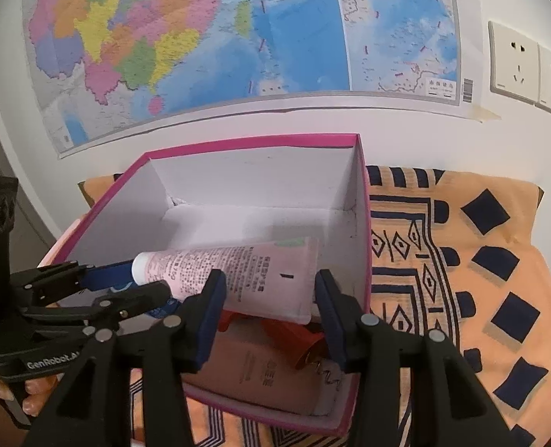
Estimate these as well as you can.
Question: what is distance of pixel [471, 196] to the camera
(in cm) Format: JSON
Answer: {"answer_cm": 21}

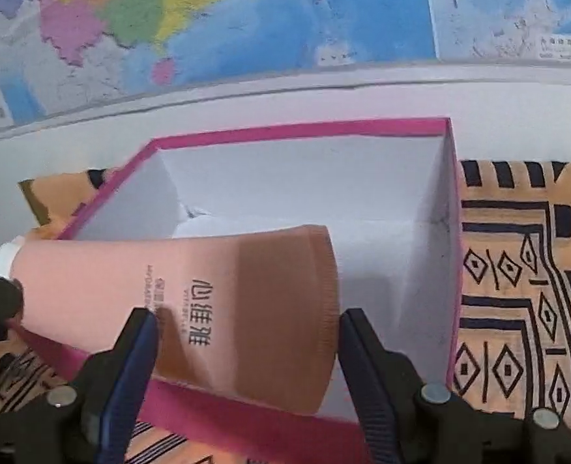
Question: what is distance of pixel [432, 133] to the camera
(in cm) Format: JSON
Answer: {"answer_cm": 29}

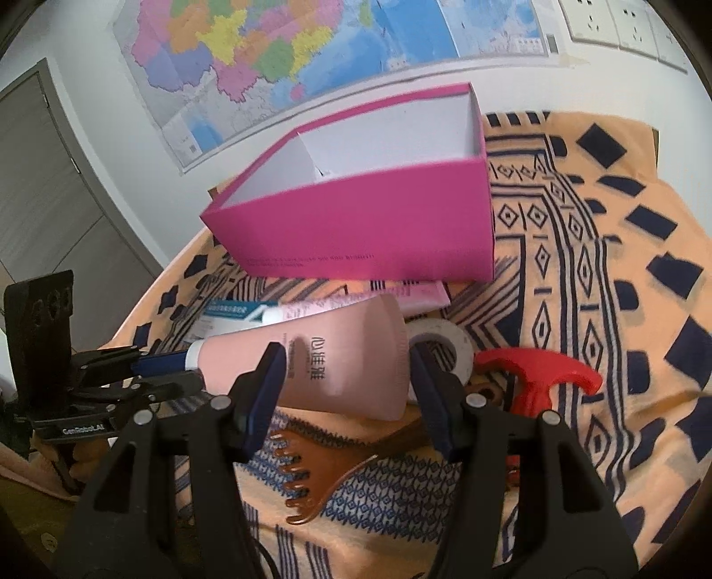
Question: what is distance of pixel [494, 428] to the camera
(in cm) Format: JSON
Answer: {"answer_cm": 6}

